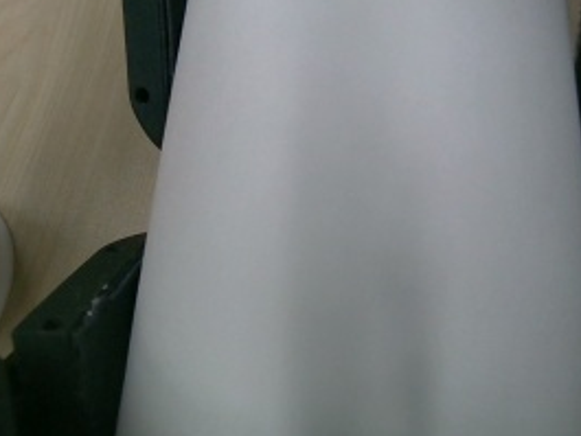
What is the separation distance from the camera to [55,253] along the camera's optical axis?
0.164m

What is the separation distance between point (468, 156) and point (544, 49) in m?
0.020

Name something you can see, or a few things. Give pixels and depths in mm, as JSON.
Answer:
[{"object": "outer cup", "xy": [369, 228], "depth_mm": 53}]

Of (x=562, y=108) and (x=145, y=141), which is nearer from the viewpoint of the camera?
(x=562, y=108)

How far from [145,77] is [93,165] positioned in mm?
102

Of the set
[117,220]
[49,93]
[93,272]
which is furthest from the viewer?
[49,93]

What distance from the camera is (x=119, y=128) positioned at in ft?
0.605

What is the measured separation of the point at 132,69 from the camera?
0.088 metres

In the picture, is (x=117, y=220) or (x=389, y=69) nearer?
(x=389, y=69)

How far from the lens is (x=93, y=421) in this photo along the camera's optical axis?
0.063 metres

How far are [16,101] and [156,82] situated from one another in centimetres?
14.1

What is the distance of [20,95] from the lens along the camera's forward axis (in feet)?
0.647

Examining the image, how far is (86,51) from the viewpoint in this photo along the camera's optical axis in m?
0.204

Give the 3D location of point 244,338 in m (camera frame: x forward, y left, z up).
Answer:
(0.054, 0.005, -0.014)

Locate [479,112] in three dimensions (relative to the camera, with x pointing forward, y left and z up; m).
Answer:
(0.055, -0.022, 0.012)

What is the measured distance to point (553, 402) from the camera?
0.170ft

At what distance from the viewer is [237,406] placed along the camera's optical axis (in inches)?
2.06

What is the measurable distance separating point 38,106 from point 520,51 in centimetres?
18.9
